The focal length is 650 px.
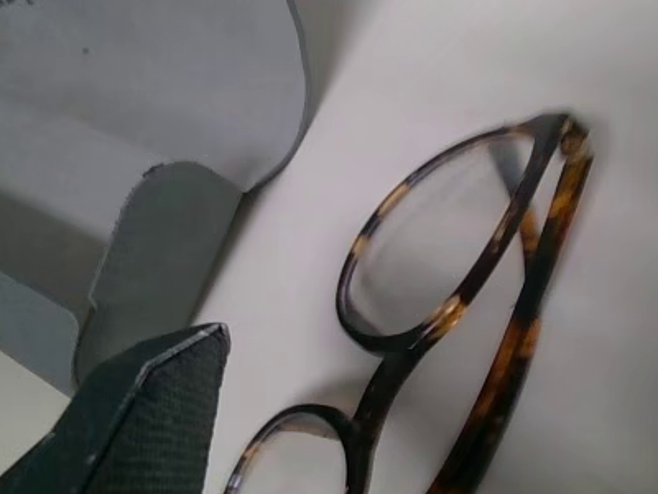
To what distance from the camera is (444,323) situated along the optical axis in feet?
0.456

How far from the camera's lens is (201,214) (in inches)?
6.15

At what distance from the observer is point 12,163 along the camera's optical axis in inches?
8.69

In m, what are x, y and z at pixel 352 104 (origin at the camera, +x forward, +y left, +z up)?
(0.173, -0.007, 0.037)

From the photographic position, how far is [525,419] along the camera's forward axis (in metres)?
0.123

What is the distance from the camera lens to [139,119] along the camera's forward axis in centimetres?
20.5

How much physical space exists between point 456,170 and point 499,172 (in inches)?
0.40

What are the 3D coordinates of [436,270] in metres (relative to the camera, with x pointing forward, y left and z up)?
(0.145, -0.024, -0.005)

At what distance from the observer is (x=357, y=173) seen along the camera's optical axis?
164mm

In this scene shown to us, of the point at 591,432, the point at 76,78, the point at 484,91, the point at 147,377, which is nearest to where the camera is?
the point at 147,377

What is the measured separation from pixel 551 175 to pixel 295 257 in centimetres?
6.4

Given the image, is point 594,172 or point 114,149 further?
point 114,149

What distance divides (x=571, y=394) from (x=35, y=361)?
0.380 feet

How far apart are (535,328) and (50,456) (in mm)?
96

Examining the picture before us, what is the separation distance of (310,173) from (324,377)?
54 mm

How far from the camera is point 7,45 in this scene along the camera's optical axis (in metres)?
0.248

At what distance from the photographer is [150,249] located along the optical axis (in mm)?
147

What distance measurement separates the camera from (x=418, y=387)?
5.35 inches

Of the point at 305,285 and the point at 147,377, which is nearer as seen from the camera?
the point at 147,377

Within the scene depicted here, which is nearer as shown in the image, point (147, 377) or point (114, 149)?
point (147, 377)

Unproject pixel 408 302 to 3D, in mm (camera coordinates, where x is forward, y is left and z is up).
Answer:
(145, -18, -12)

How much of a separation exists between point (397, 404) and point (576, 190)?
0.060 meters

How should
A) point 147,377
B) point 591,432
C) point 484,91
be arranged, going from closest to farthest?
1. point 147,377
2. point 591,432
3. point 484,91
